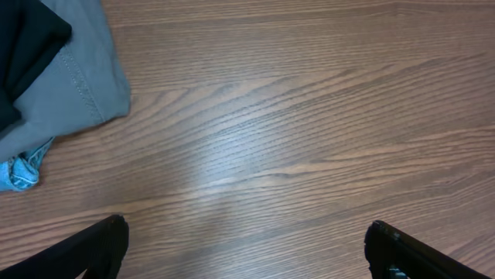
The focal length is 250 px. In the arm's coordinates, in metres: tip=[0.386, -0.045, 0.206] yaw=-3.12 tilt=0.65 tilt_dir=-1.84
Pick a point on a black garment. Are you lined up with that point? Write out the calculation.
Black garment: at (35, 31)
Going straight down, the gripper lands at: (209, 195)
Error right in the picture ~ -0.157 m
Error up in the picture ~ 0.141 m
Picture right, in the arm's axes = (cos(yaw), sin(yaw)) = (cos(-3.12), sin(-3.12)) = (-1.000, -0.022)
Picture up, in the arm's axes = (-sin(yaw), cos(yaw)) = (0.022, -1.000)
Move = error right * picture right + error up * picture up = -0.157 * (-1.000, -0.022) + 0.141 * (0.022, -1.000) = (0.160, -0.138) m
New position = tip + move = (0.386, -0.045) + (0.160, -0.138) = (0.546, -0.183) m
Distance to move = sqrt(0.160**2 + (-0.138)**2) = 0.211 m
Lined up (within 0.02 m)? 0.211 >= 0.02, so no
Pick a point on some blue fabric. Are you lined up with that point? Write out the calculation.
Blue fabric: at (19, 173)
Going straight down, the gripper lands at: (209, 195)
Error right in the picture ~ -0.182 m
Error up in the picture ~ 0.023 m
Picture right, in the arm's axes = (cos(yaw), sin(yaw)) = (cos(-3.12), sin(-3.12)) = (-1.000, -0.022)
Picture up, in the arm's axes = (-sin(yaw), cos(yaw)) = (0.022, -1.000)
Move = error right * picture right + error up * picture up = -0.182 * (-1.000, -0.022) + 0.023 * (0.022, -1.000) = (0.183, -0.019) m
New position = tip + move = (0.386, -0.045) + (0.183, -0.019) = (0.569, -0.064) m
Distance to move = sqrt(0.183**2 + (-0.019)**2) = 0.184 m
Lined up (within 0.02 m)? 0.184 >= 0.02, so no
